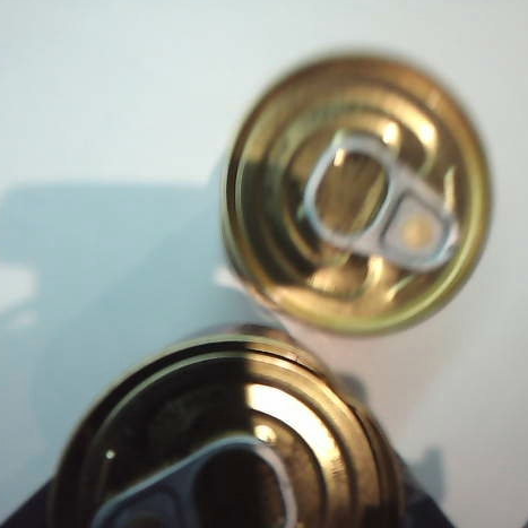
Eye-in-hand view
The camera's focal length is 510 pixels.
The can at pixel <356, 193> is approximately 2 inches in width.
